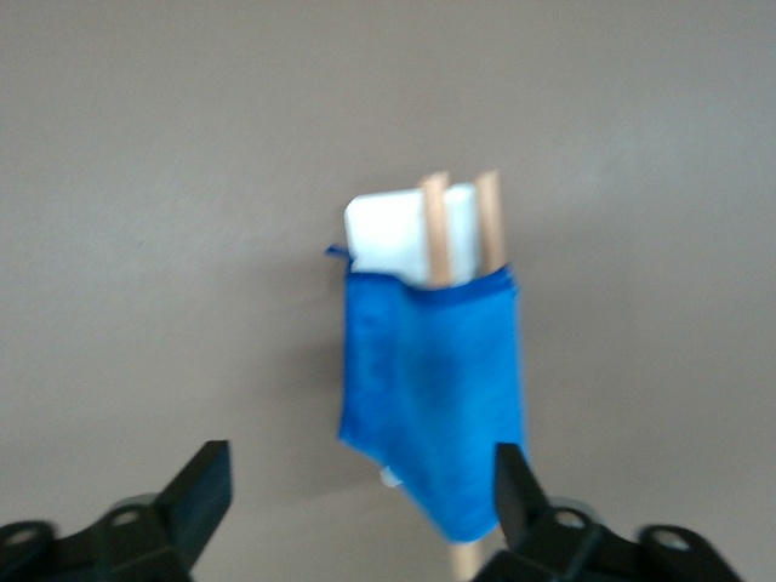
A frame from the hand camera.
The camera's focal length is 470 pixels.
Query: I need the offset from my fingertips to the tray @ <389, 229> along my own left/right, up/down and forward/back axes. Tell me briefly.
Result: I'd say 0.8 cm right, 9.6 cm up and 22.4 cm forward.
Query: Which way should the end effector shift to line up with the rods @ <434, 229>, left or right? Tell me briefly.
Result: Right, no doubt.
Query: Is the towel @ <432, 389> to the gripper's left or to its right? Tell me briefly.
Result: My answer: right.
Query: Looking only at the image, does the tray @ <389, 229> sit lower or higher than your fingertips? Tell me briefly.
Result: The tray @ <389, 229> is higher in the image.
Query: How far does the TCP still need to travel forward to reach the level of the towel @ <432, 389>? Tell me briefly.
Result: About 12.0 cm, forward only.
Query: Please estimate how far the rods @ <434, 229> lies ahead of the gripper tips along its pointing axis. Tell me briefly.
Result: Roughly 9.8 cm ahead of the tips.
